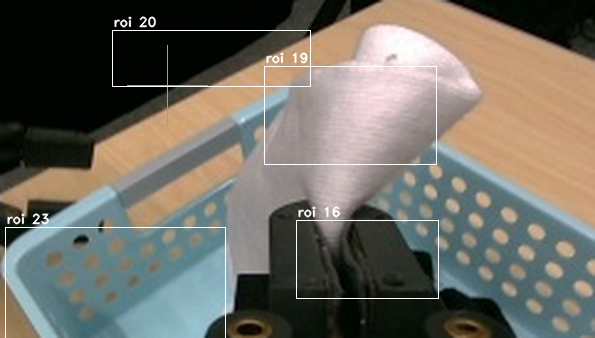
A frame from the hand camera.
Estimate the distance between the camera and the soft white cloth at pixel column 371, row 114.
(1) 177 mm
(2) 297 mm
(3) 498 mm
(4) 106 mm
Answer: (4)
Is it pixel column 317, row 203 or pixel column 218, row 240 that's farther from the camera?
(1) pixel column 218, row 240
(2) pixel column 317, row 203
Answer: (1)
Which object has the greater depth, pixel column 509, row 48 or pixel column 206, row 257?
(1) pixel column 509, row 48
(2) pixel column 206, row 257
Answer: (1)
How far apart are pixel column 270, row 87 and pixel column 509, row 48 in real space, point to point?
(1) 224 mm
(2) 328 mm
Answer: (1)
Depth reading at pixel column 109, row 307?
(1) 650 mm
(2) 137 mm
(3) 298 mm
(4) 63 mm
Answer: (3)
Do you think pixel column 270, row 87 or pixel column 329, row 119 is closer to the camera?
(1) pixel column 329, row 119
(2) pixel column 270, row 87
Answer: (1)
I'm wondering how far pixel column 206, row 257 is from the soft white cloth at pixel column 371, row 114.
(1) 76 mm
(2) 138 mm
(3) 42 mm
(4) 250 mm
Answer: (4)
